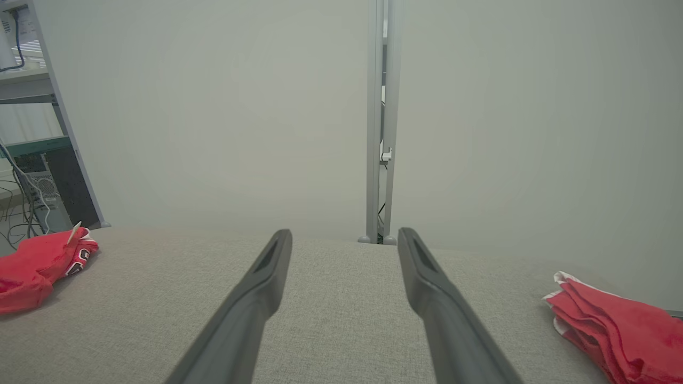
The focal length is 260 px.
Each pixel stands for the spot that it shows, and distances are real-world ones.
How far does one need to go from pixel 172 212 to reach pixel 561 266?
3.415ft

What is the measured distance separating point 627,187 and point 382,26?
709 mm

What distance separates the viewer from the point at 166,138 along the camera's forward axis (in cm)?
78.5

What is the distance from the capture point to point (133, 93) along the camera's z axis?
74.8 cm

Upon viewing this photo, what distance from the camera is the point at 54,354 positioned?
0.257m

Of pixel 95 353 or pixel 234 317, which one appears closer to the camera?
pixel 234 317

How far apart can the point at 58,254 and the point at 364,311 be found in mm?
452

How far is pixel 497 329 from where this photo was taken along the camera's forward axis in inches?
11.18

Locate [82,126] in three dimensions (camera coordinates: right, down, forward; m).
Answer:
(-0.834, -0.276, 0.818)

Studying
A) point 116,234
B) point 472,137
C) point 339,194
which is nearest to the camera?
point 116,234

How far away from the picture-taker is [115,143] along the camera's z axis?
0.819 metres

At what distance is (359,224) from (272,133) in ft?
1.171

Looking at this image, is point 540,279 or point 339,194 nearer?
point 540,279

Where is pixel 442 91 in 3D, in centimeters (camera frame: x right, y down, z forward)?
(24.0, -28.9, 62.6)

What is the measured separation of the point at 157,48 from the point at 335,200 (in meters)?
0.635

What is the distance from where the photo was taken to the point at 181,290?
35.0cm

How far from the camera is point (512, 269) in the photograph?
406 millimetres

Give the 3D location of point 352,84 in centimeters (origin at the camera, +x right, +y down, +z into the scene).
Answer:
(2.7, -31.9, 65.2)

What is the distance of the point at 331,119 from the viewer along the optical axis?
0.690 metres

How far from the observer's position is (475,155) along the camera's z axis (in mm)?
662

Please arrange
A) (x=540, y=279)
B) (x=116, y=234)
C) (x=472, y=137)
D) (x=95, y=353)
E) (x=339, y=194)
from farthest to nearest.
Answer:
(x=339, y=194) → (x=472, y=137) → (x=116, y=234) → (x=540, y=279) → (x=95, y=353)

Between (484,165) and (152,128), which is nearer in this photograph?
(484,165)

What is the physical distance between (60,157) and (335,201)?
159.2 cm
